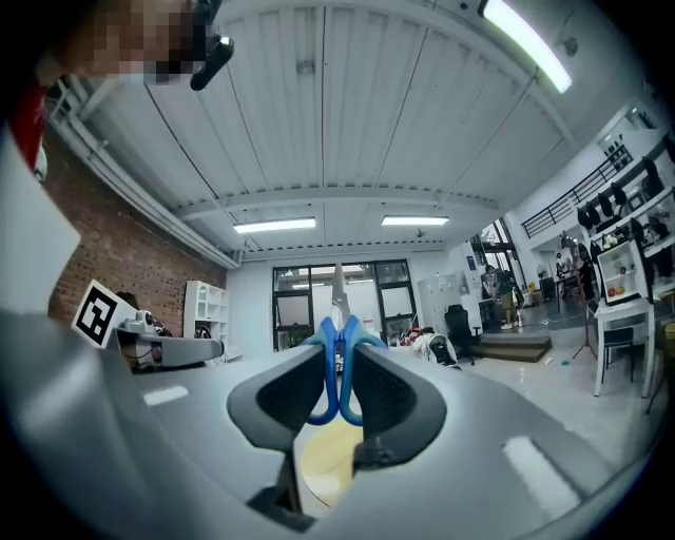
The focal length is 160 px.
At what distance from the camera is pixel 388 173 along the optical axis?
1769 mm

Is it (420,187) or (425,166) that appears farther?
(420,187)

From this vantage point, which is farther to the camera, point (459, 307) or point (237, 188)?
point (459, 307)

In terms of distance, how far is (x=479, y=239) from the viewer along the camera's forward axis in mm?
4127

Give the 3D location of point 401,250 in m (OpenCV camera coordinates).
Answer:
(1.520, -0.358, 3.726)

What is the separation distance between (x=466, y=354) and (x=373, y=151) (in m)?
3.770

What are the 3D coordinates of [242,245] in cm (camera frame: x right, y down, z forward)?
(-212.7, -43.0, 308.8)

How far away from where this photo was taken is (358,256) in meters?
3.886

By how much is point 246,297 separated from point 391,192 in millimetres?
3561

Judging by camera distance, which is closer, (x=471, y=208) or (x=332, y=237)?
(x=471, y=208)

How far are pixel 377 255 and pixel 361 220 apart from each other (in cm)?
140.8

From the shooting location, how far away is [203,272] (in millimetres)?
2475

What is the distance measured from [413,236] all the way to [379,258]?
1.013 m

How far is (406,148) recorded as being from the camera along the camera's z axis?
1.412 meters

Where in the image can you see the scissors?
(329, 372)

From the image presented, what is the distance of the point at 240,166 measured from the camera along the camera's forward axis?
4.636 ft

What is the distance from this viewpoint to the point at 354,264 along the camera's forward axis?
3.912 metres

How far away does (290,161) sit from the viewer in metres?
1.504
